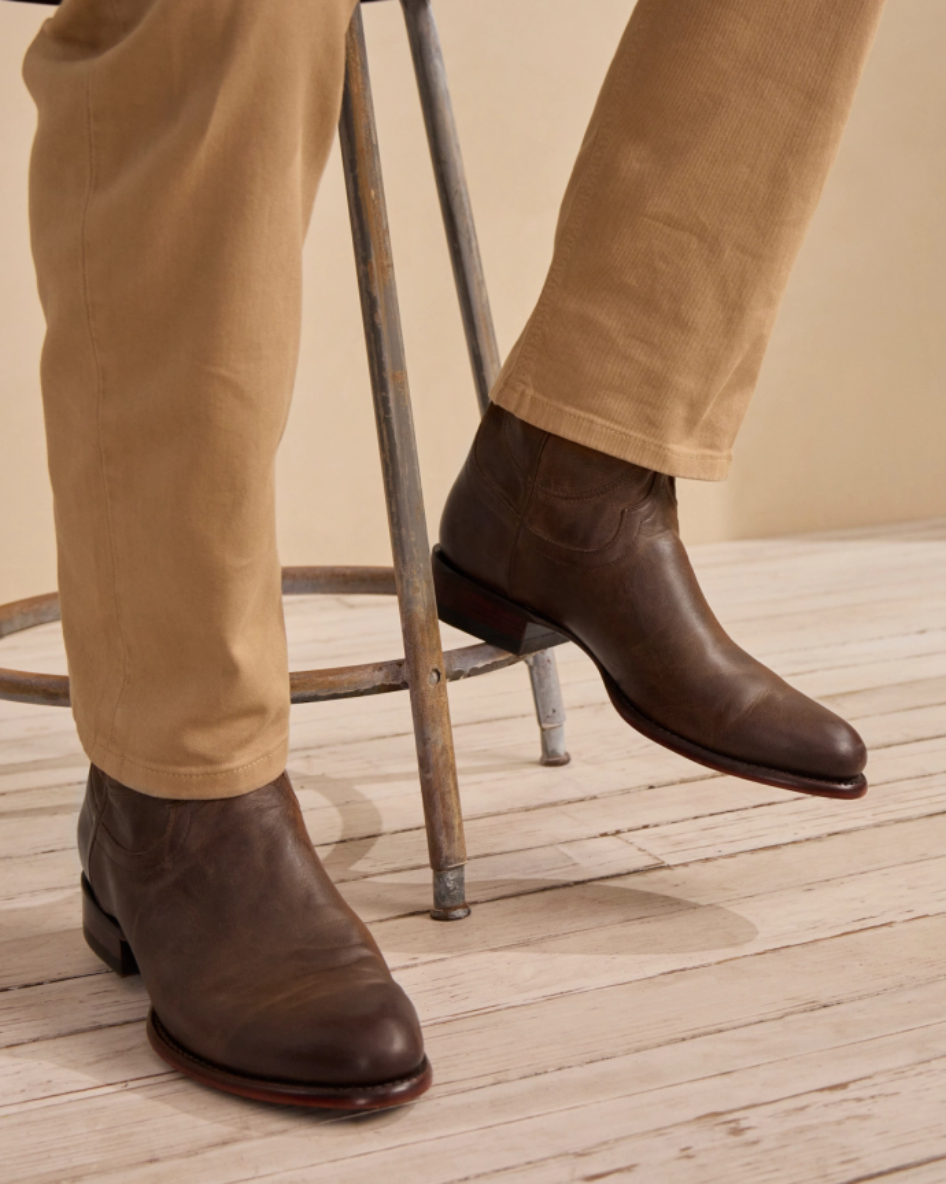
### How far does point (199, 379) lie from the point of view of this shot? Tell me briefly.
It's 970mm away.

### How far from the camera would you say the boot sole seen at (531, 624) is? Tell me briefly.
Roughly 1254mm from the viewpoint.

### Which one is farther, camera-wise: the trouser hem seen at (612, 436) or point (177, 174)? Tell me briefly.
The trouser hem seen at (612, 436).

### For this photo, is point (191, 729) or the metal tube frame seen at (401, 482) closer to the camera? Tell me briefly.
That's point (191, 729).

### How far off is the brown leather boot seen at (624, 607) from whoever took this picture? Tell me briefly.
Depth: 1189mm.

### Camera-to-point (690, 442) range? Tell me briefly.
Estimated at 1191mm.

